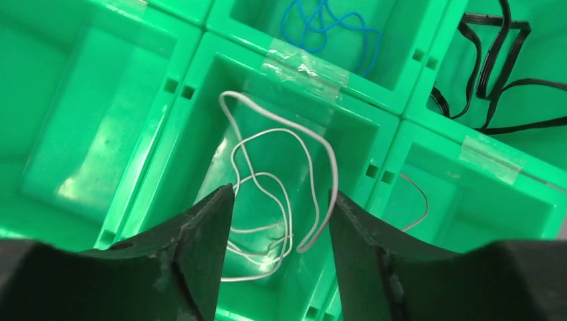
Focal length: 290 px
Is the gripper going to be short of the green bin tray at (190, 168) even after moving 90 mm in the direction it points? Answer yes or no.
no

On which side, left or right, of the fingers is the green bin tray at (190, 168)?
left

